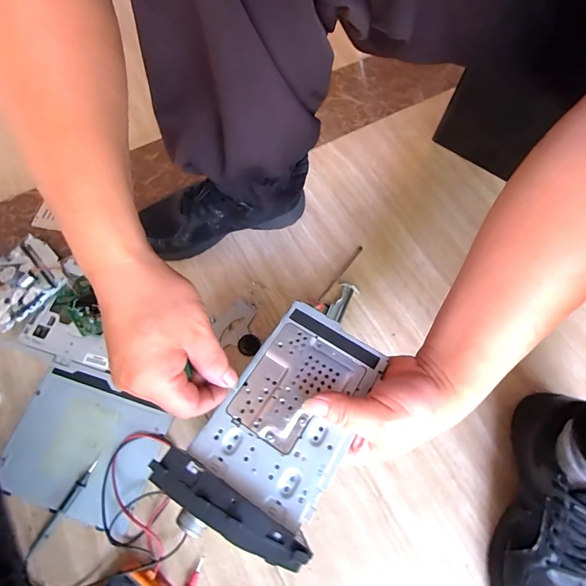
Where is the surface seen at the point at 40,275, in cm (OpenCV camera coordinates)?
(-34.6, -2.4, 49.1)

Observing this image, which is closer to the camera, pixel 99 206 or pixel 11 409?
pixel 99 206

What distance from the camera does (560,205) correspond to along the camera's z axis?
241 mm

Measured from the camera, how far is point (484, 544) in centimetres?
41.7

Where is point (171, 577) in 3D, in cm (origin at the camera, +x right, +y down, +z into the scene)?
(-13.3, 31.1, 39.2)

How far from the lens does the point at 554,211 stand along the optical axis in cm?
24.4

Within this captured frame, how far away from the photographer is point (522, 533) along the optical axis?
0.379 metres

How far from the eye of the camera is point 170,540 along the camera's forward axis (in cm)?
41.4

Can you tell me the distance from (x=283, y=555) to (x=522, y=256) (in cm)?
25.7

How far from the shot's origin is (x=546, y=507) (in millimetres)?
366

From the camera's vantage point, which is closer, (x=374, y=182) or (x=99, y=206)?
(x=99, y=206)

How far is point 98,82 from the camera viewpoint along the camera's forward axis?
23.1 centimetres

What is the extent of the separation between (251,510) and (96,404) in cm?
30.9

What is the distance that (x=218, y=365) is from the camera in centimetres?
26.7

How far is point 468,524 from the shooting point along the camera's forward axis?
424mm

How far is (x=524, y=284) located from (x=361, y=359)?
5.24 inches

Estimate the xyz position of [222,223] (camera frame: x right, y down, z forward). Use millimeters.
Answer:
(-99, -98, 504)

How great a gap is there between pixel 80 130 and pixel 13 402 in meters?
0.404

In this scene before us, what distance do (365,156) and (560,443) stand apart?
0.500 metres

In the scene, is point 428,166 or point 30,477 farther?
point 428,166

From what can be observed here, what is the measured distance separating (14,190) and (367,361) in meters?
0.644

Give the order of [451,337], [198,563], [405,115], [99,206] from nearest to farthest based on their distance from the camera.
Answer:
[99,206] → [451,337] → [198,563] → [405,115]

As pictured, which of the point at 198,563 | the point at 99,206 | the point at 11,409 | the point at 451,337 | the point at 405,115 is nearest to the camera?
the point at 99,206
